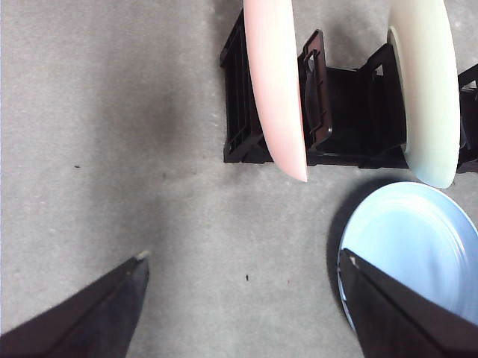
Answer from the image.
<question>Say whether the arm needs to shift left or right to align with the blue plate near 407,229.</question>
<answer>right</answer>
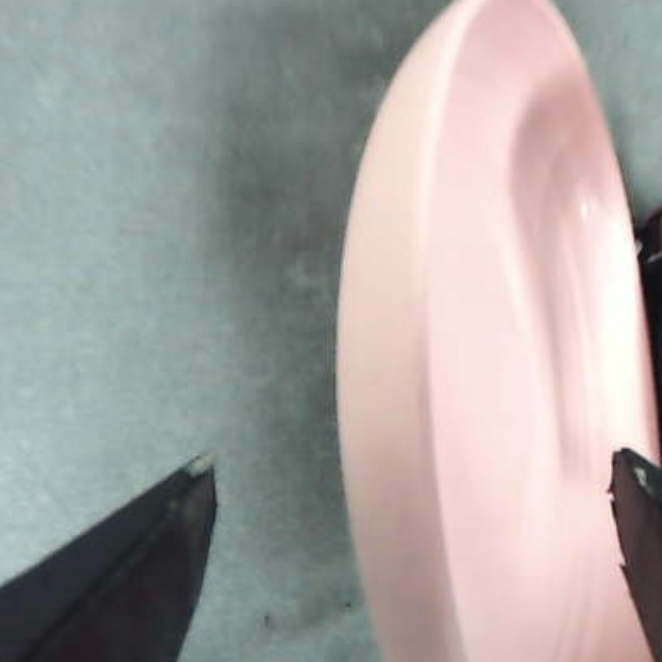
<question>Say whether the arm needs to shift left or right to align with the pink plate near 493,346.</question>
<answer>right</answer>
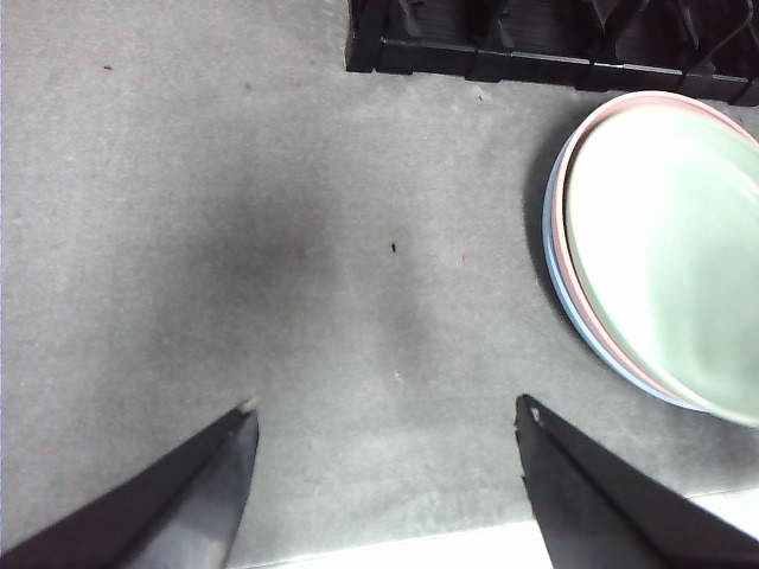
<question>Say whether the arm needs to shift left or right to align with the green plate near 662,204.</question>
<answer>right</answer>
